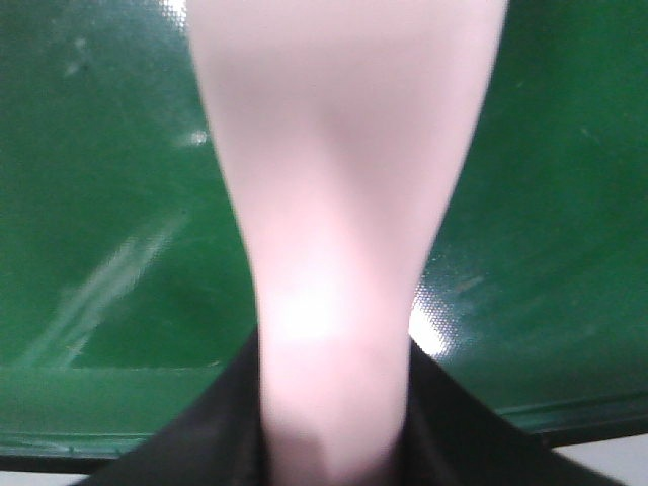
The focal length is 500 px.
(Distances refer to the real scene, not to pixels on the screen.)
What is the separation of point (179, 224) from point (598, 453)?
155mm

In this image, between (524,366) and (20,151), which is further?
(524,366)

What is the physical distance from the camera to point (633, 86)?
0.430 ft

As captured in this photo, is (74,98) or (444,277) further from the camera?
(444,277)

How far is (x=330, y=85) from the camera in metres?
0.08

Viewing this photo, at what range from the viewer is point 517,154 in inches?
5.44

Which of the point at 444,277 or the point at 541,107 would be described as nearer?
the point at 541,107

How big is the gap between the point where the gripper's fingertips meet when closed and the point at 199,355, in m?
0.07

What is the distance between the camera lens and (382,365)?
79mm

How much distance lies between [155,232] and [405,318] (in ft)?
0.30

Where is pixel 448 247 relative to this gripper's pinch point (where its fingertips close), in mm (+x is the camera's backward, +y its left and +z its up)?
(-30, -37, 24)

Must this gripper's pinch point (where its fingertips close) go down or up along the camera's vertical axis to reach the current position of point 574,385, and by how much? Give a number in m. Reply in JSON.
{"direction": "down", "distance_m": 0.024}

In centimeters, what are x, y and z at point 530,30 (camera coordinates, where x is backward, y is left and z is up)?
(-12.5, -5.1, 4.8)

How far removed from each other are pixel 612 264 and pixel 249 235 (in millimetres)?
120

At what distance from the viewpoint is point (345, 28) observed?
0.07m

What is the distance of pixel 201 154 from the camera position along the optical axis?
13.9 centimetres

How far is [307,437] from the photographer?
0.257 ft

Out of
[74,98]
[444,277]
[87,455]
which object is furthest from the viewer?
[87,455]

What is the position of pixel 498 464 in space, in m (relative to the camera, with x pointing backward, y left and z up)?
(-0.068, -0.024, -0.032)

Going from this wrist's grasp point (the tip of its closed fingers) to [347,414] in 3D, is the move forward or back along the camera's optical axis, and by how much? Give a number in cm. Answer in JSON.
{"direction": "back", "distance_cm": 3.5}

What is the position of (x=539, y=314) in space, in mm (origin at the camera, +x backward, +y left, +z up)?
(-161, -69, -28)

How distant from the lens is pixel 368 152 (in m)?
0.08

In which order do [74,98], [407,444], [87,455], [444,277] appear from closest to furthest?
1. [407,444]
2. [74,98]
3. [444,277]
4. [87,455]

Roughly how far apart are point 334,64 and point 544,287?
0.11m

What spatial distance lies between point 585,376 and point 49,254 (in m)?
0.18

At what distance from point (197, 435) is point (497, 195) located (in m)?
0.11

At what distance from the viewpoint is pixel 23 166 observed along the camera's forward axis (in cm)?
14.1
